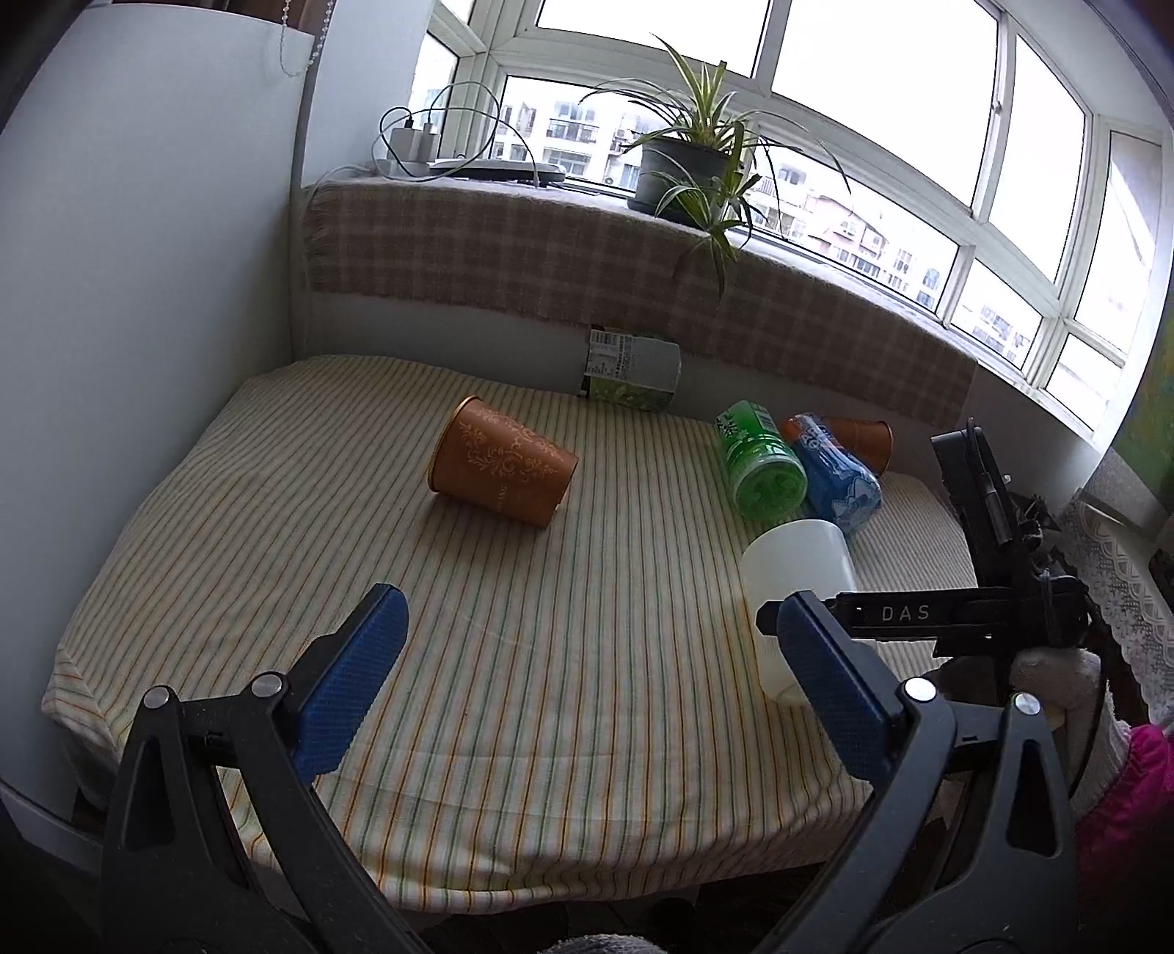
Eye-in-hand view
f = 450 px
> At what distance from the camera does the striped table near [514, 661] appear? Answer 'can't see it' if you can't see it.
22 centimeters
> blue bottle visible? Yes or no?
yes
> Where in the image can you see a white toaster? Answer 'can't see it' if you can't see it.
can't see it
> Guess the length of the orange paper cup near [507, 470]. Answer 'can't see it' if you can't see it.
9 centimeters
> Check whether the camera can see a green carton. Yes or no?
yes
